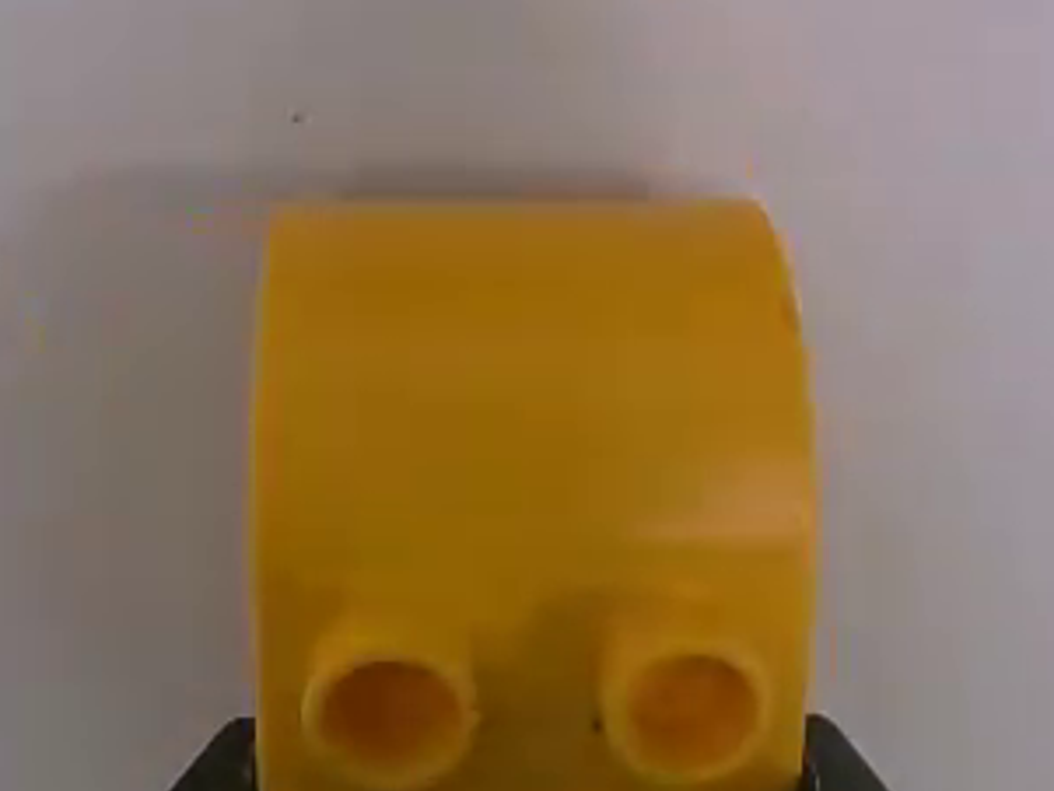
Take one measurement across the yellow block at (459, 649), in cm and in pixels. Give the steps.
Physical span ≈ 3.0 cm
Opposite edges: (260, 649), (807, 649)
Apparent span = 807 - 260 = 547 px
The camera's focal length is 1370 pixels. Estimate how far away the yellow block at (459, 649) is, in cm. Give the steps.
Distance = focal length · physical span / apparent span = 1370 · 3.0 / 547 = 7.5 cm
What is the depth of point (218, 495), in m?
0.102
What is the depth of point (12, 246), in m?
0.096
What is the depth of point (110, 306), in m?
0.098
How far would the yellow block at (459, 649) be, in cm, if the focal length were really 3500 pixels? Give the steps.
Distance = focal length · physical span / apparent span = 3500 · 3.0 / 547 = 19.2 cm
